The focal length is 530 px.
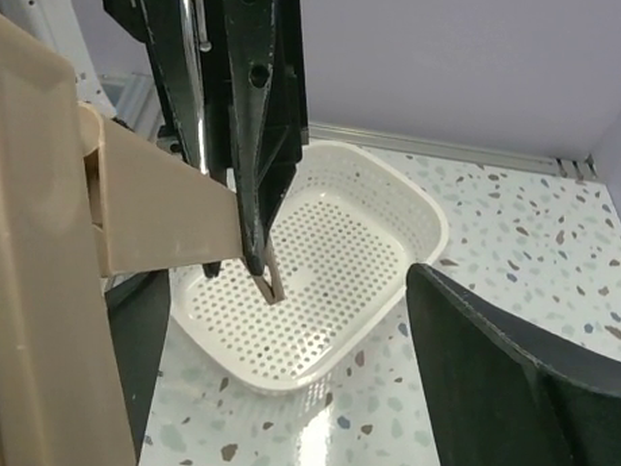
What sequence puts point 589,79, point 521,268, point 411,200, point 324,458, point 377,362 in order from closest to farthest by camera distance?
point 324,458, point 377,362, point 411,200, point 521,268, point 589,79

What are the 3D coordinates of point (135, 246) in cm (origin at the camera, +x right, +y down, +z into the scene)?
(-2.8, 0.2, 8.5)

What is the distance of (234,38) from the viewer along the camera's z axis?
212mm

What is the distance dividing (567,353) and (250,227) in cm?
14.2

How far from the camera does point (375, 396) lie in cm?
61.9

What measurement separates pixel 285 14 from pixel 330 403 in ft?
1.56

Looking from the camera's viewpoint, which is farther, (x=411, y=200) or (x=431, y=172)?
(x=431, y=172)

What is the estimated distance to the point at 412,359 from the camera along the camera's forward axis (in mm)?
655

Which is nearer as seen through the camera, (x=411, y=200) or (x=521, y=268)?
(x=411, y=200)

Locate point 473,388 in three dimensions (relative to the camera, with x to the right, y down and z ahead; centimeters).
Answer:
(2.9, 2.8, 9.8)

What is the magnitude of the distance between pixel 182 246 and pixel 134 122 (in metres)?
0.77

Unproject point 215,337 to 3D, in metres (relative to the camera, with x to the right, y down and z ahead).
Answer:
(-0.113, 0.122, 0.628)

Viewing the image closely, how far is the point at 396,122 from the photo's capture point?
945 millimetres

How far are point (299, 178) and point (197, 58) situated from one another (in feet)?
1.80

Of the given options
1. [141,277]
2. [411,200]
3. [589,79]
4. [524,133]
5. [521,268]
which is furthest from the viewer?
[524,133]

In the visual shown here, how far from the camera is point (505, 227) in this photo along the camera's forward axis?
2.672ft

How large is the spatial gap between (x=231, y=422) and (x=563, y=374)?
55.0 cm

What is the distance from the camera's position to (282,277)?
69.4 centimetres

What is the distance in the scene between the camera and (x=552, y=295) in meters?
0.75

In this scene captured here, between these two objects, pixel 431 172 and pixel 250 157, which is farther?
pixel 431 172

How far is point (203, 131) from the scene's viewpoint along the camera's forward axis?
21.6 centimetres

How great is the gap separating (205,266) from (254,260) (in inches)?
0.80

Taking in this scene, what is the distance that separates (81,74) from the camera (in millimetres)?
562
